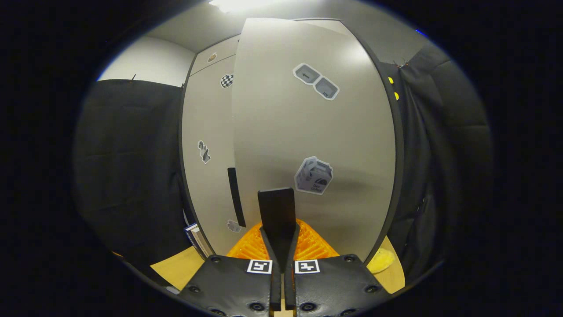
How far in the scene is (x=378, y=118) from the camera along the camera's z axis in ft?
0.449

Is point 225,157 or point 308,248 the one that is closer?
point 308,248

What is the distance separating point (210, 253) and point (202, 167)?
0.539m

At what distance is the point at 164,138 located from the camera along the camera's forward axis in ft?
2.713

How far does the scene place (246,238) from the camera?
10.6cm

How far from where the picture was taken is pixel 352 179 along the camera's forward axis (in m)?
0.155

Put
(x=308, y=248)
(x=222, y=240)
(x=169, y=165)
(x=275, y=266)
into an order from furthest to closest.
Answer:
(x=169, y=165)
(x=222, y=240)
(x=308, y=248)
(x=275, y=266)

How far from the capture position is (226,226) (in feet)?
1.197

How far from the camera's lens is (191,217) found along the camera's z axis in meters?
0.865

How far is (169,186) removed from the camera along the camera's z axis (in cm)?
82.2

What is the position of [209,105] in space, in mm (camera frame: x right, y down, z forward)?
(-200, -175, 320)

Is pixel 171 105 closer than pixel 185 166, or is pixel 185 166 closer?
pixel 185 166

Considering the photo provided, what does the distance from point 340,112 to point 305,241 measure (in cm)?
15.6

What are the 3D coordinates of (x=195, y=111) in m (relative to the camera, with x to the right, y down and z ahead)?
(-0.254, -0.168, 0.332)

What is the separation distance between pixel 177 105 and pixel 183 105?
841mm

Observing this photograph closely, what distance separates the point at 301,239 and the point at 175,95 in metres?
1.438

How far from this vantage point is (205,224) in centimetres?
38.7
